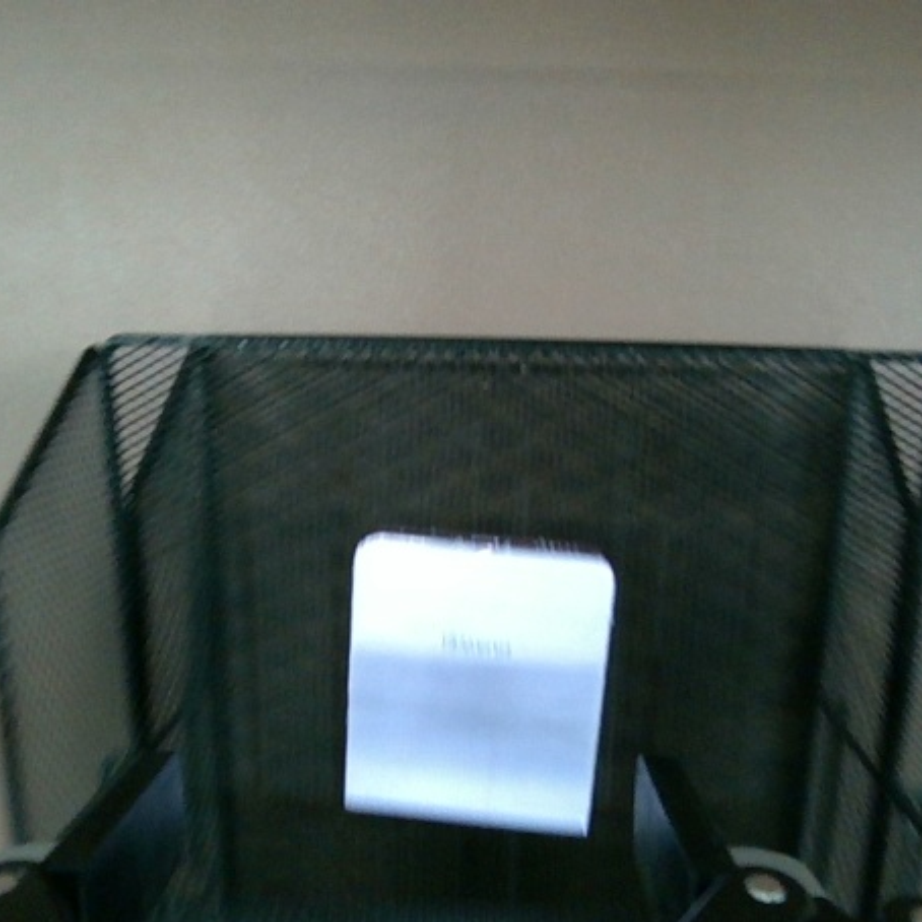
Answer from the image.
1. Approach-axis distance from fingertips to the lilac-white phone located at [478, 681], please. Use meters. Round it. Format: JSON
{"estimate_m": 0.06}
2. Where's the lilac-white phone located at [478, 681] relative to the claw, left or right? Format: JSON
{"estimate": "right"}
